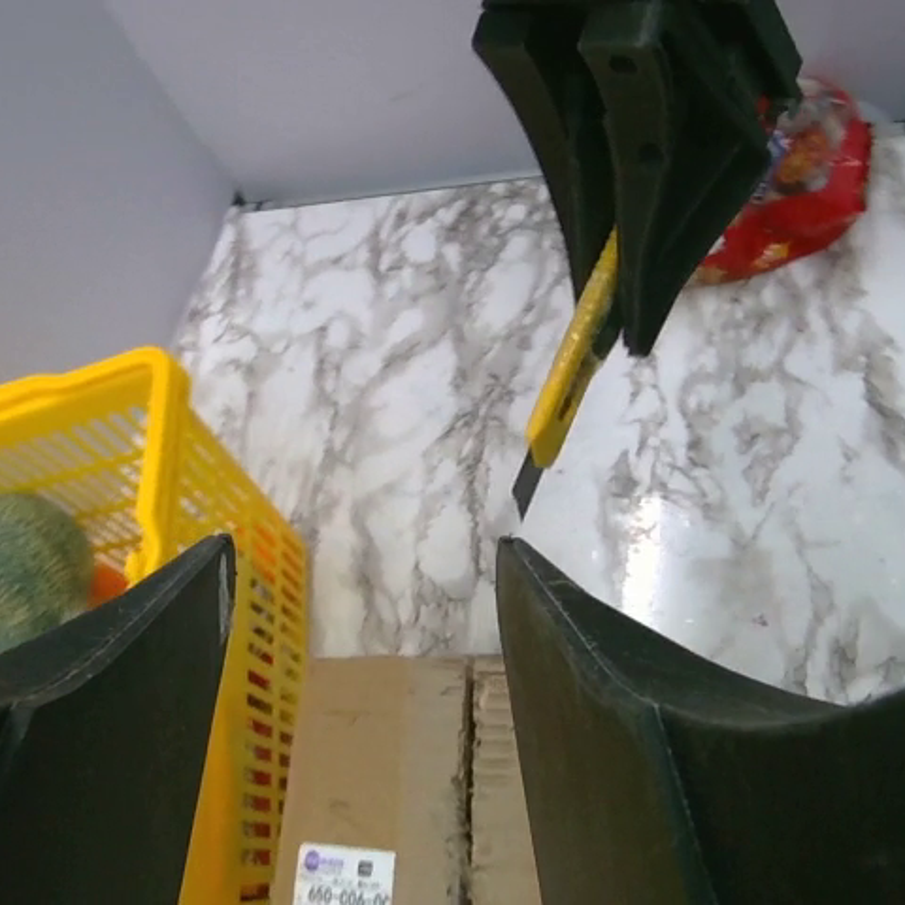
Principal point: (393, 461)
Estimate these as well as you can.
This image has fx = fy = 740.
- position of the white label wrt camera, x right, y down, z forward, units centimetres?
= (-2.5, 17.9, 31.7)
